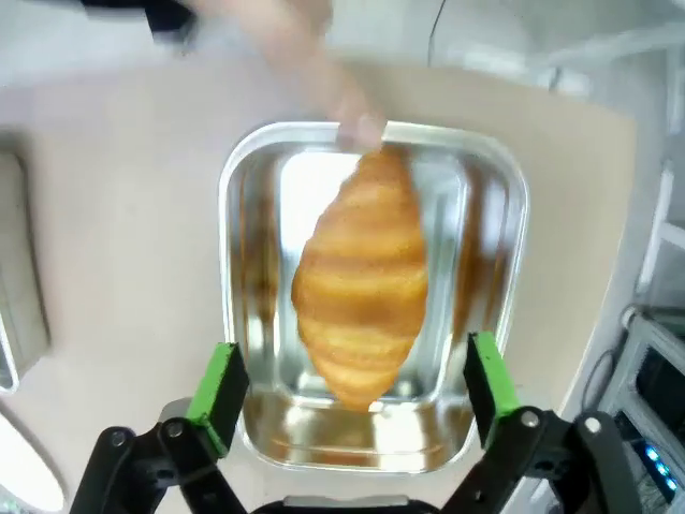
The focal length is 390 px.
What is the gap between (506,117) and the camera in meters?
0.19

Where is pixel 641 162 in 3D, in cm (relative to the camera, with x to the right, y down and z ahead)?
(95.4, -30.7, 95.6)

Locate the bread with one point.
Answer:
(363, 287)

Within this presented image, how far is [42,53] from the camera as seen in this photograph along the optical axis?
95.5cm

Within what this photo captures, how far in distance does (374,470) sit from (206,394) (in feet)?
0.44

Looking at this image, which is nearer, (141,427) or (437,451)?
(437,451)

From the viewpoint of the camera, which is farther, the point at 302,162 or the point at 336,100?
the point at 302,162

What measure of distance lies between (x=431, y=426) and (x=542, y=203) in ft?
0.49

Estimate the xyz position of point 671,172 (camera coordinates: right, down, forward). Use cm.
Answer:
(108.3, -28.6, 92.9)

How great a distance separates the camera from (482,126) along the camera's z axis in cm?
18.9

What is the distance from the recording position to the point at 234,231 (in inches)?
6.42

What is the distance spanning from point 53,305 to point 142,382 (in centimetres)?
9.2

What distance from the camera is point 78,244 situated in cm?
21.9

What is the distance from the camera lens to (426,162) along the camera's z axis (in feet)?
0.63

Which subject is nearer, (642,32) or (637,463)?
(642,32)

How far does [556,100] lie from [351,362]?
0.18m

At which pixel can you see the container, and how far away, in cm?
[241, 224], 16.9 cm

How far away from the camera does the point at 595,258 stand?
209 mm

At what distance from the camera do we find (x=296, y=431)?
0.22 m
